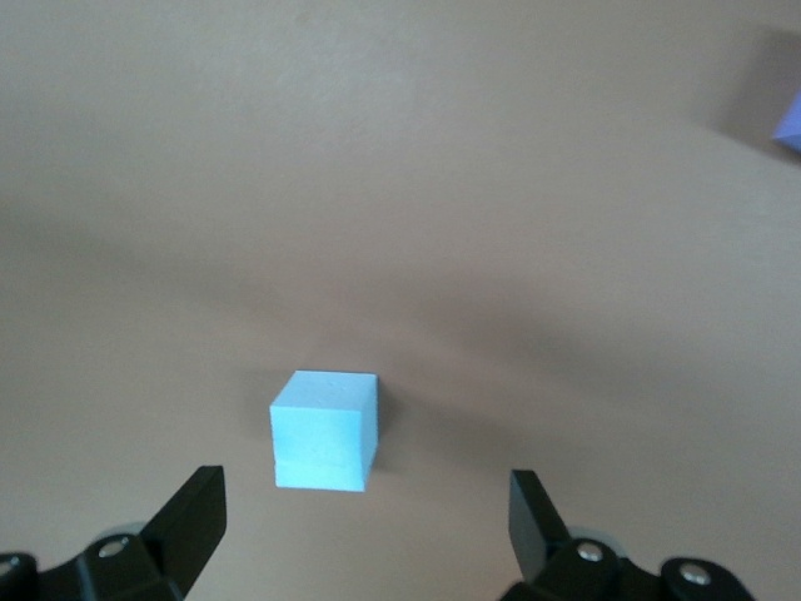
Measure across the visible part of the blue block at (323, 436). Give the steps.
True size ≈ 8.0 cm
Edge pixels: (321, 488), (326, 372)
Size in pixels = √((326 − 321)² + (488 − 372)²) = 116 px
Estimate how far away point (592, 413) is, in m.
0.352
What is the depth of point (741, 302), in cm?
32.3
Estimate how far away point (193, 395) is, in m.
0.374
